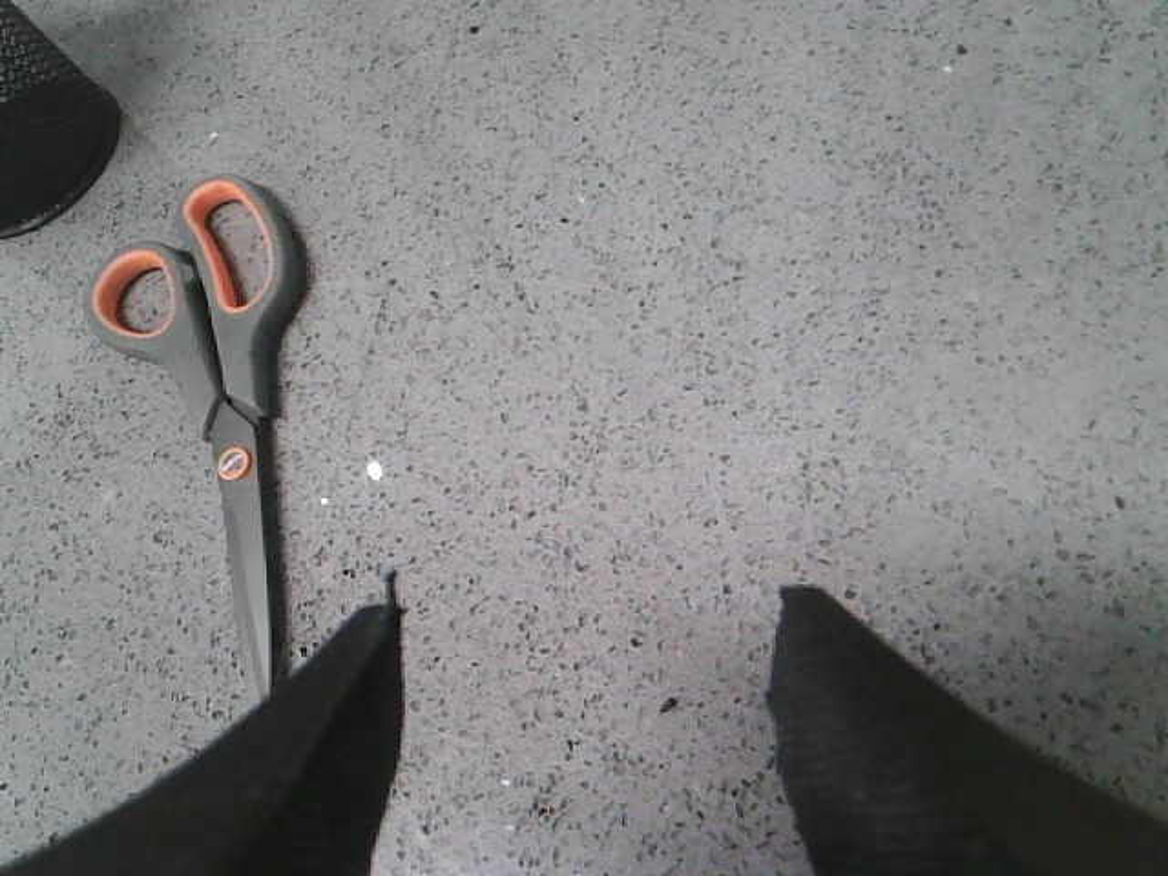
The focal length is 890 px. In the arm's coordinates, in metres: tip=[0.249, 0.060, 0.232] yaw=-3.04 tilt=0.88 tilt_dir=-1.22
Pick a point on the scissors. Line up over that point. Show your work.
Scissors: at (216, 342)
Spot straight below the gripper: (735, 762)
Gap right in the image ≈ -0.157 m
Gap up in the image ≈ 0.142 m
Image right, in the arm's axes = (cos(yaw), sin(yaw)) = (cos(-3.04), sin(-3.04)) = (-0.995, -0.101)
Image up, in the arm's axes = (-sin(yaw), cos(yaw)) = (0.101, -0.995)
Move = gap right · image right + gap up · image up = -0.157 · (-0.995, -0.101) + 0.142 · (0.101, -0.995) = (0.171, -0.125) m
New position = tip + move = (0.249, 0.060) + (0.171, -0.125) = (0.420, -0.065) m
Length of the move = √(0.171² + (-0.125)²) = 0.212 m
Lined up already (within 0.02 m)? 0.212 ≥ 0.02, so no
